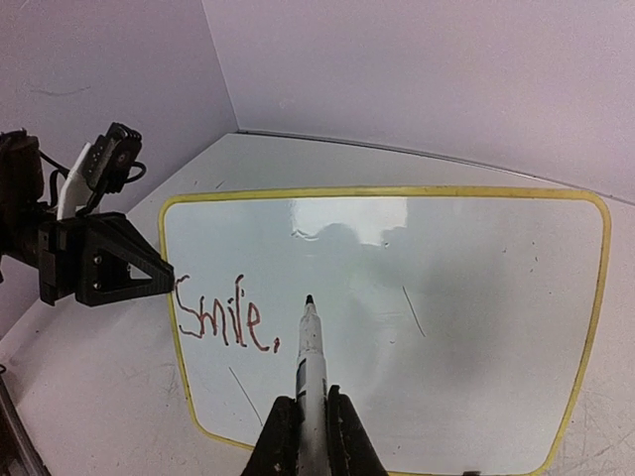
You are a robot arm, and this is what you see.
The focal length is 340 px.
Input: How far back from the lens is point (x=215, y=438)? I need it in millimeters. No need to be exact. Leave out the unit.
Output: 257
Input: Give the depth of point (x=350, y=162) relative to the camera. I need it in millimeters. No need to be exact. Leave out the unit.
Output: 592
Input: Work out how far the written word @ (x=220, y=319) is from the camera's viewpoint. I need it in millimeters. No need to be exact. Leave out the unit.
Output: 234
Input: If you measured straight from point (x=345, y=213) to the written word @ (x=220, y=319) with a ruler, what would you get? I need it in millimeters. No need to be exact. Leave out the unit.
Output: 118
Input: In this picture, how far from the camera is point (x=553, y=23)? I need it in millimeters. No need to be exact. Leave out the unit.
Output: 333
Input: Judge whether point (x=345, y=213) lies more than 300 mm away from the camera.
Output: No
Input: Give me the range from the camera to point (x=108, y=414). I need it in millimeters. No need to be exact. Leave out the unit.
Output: 305
